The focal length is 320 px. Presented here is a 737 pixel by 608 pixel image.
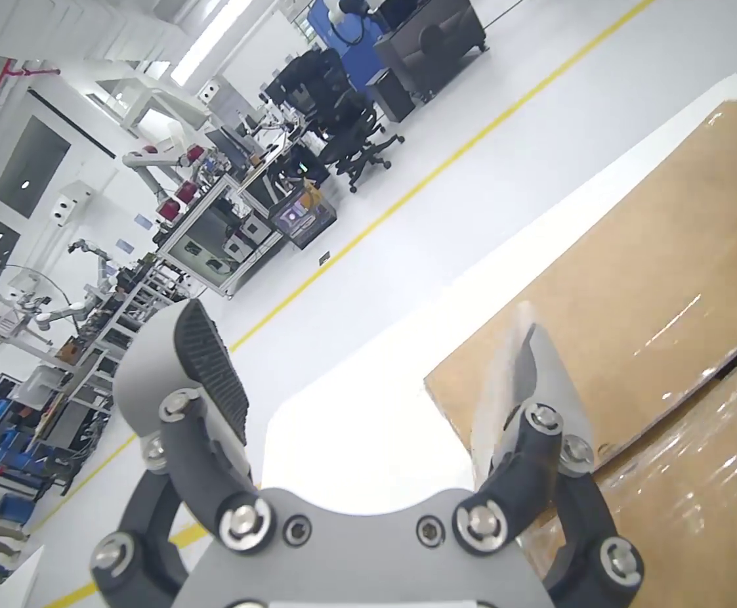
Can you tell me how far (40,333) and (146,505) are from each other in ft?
19.54

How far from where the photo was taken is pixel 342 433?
0.49 meters

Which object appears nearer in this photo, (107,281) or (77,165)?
(107,281)

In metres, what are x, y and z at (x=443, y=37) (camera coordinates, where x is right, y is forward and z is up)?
(0.684, 2.783, 2.424)

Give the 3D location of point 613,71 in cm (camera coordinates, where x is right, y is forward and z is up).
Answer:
(129.5, 155.9, 122.8)

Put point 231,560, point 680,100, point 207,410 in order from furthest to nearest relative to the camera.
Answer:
point 680,100
point 207,410
point 231,560

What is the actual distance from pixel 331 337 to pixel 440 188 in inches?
46.06

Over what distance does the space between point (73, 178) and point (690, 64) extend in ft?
24.71

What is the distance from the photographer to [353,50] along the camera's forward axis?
3.42 metres

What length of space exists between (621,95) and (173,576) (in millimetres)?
2132

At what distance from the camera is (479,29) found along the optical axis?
278.0 cm

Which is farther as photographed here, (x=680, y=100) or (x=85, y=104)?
(x=85, y=104)

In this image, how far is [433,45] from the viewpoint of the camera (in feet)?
9.24

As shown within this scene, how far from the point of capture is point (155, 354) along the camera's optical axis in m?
0.08

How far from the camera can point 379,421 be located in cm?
46.0

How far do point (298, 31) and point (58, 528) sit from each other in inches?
295.04

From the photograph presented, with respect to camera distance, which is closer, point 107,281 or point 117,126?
point 107,281

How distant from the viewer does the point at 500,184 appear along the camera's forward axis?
1.64 m

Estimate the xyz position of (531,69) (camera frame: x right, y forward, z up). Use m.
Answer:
(1.146, 2.139, 1.644)

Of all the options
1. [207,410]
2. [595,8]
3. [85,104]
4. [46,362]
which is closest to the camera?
[207,410]

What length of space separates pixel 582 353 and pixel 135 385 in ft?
0.69

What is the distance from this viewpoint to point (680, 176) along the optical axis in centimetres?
19.8

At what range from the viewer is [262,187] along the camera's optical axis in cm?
298.7
